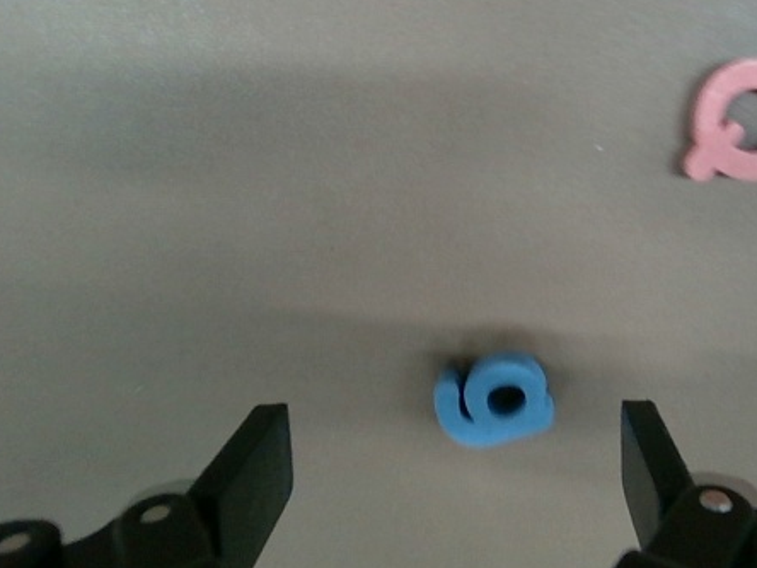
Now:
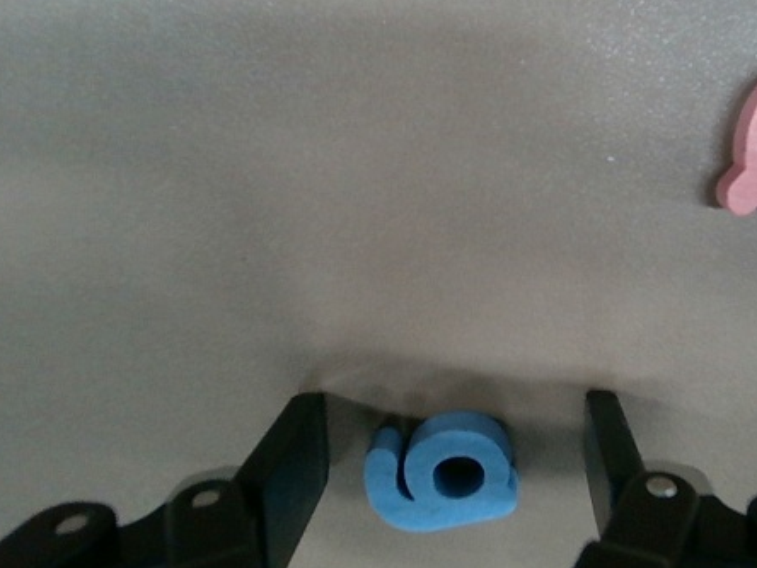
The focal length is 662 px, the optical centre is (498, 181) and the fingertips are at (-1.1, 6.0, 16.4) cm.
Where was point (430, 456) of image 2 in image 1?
[483, 386]
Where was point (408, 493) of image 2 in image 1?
[469, 416]
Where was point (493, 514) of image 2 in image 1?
[536, 428]
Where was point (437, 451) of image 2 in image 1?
[488, 382]
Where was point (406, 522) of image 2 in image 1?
[470, 439]
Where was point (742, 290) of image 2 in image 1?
[712, 240]
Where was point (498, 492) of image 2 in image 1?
[538, 411]
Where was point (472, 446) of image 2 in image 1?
[515, 377]
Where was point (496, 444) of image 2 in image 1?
[533, 374]
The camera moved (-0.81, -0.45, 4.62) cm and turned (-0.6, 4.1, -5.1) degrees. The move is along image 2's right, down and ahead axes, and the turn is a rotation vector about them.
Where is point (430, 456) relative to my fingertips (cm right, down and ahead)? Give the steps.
Match in image 1: (483, 386)
Lens distortion: small
Corrected for the turn = (483, 386) rotated by (0.6, -4.1, 5.1) degrees = (418, 375)
Shift in y = 375 - 456 = -81 px
Pixels from centre = 375 - 181 = 194 px
Depth = (focal length × move down - pixels from centre × move ahead) / shift = (662 × (-0.45) - 194 × 4.62) / (-81) = (-297.9 - 896.28) / (-81) = -1194.18 / (-81) = 14.7 cm
Right of the camera = (x - centre x) × depth / focal length = (430 - 498) × 14.7 / 662 = -1.5 cm
Down from the camera = (y - centre y) × depth / focal length = (456 - 181) × 14.7 / 662 = 6.1 cm
Offset = (right, down, depth) - fingertips = (-1.5, 6.1, 14.7) - (-1.1, 6.0, 16.4) = (-0.4, 0.1, -1.7) cm
Between the fingers? yes
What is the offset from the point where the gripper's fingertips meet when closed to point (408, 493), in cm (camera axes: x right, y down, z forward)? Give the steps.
Match in image 1: (469, 416)
Lens distortion: small
Corrected for the turn = (469, 416) rotated by (0.6, -4.1, 5.1) degrees = (401, 404)
Shift in y = 404 - 493 = -89 px
Pixels from centre = 404 - 181 = 223 px
Depth = (focal length × move down - pixels from centre × move ahead) / shift = (662 × (-0.45) - 223 × 4.62) / (-89) = (-297.9 - 1030.26) / (-89) = -1328.16 / (-89) = 14.9 cm
Right of the camera = (x - centre x) × depth / focal length = (408 - 498) × 14.9 / 662 = -2.0 cm
Down from the camera = (y - centre y) × depth / focal length = (493 - 181) × 14.9 / 662 = 7.0 cm
Offset = (right, down, depth) - fingertips = (-2.0, 7.0, 14.9) - (-1.1, 6.0, 16.4) = (-0.9, 1.0, -1.5) cm
Between the fingers? yes
